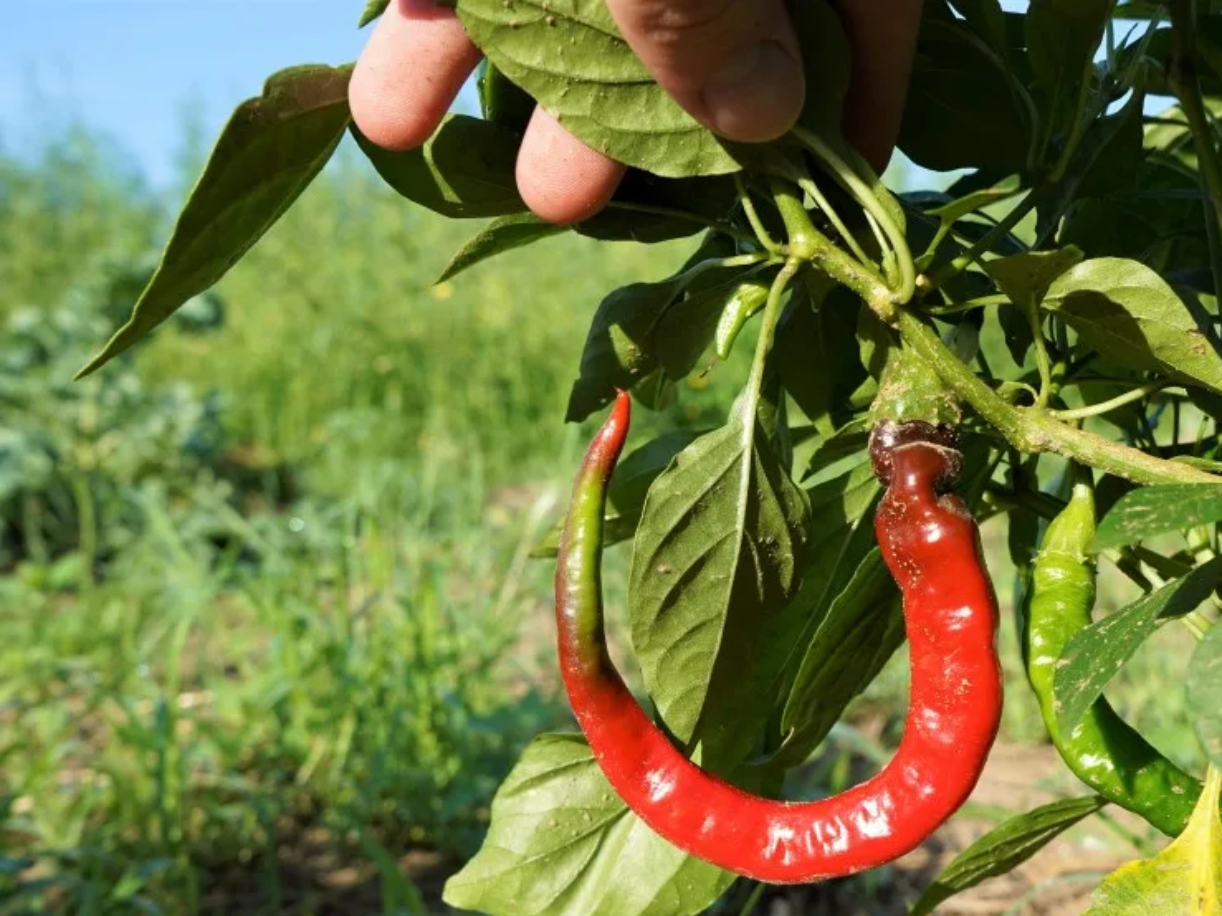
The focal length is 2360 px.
Find out if the leaf with spots at pixel (x=716, y=571) is farther than 20 centimeters from the camera
Return a boolean.
true

Quick check: how far is the leaf with spots at pixel (x=716, y=571) from the red chili pepper at pixel (x=935, y=701)? Measure in centimeters. Digits only.
3.6

Range to the green chili pepper at pixel (x=1105, y=728)? Measure in centimeters. Digits only.
33.3

How much distance separates the camera from the red chili pepper at pixel (x=935, y=701)? Measure in centimeters. Digits only.
31.7

